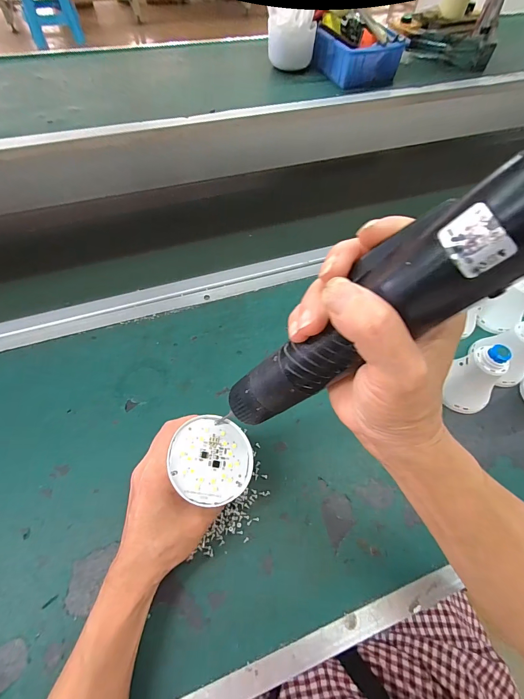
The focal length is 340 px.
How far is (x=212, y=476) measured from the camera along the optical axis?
0.821 feet

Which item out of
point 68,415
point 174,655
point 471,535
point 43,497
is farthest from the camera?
point 68,415

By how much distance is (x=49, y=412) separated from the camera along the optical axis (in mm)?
364

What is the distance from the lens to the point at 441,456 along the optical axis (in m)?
0.169

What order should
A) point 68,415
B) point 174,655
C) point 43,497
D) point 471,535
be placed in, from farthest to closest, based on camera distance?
point 68,415, point 43,497, point 174,655, point 471,535

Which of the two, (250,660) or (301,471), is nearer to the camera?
(250,660)

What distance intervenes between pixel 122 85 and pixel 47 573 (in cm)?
95.9

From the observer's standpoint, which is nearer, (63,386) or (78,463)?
(78,463)

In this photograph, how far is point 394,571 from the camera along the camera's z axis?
0.296 metres

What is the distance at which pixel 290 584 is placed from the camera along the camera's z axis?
0.291 m

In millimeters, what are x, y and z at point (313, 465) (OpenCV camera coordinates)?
(53, 119, 345)

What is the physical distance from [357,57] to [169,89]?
1.537 ft

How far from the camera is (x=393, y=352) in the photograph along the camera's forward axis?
13.0cm

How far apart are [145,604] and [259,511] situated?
0.386 ft

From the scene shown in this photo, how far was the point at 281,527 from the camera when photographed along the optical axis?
0.314 m

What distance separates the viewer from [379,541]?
1.017 ft

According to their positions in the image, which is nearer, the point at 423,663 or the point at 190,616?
the point at 190,616

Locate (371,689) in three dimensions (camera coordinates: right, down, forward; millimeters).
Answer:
(113, 349, 346)

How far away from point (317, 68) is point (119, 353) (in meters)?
0.899

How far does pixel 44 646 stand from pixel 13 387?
0.810ft

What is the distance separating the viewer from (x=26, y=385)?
0.378m

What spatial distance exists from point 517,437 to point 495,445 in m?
0.028

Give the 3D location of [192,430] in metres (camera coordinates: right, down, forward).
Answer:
(-0.054, 0.062, 0.260)
